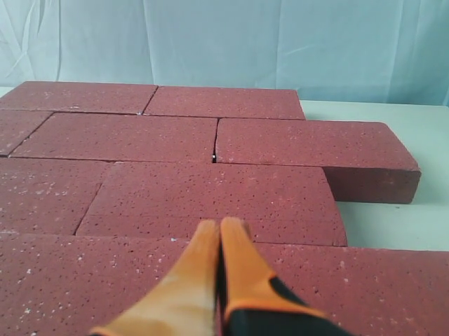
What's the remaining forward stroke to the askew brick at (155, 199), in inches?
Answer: Roughly 8.0 in ahead of the tips.
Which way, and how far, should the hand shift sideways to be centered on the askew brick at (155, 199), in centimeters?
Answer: I'd say 6.4 cm left.
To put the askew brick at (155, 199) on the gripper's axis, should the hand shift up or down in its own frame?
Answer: Go down.
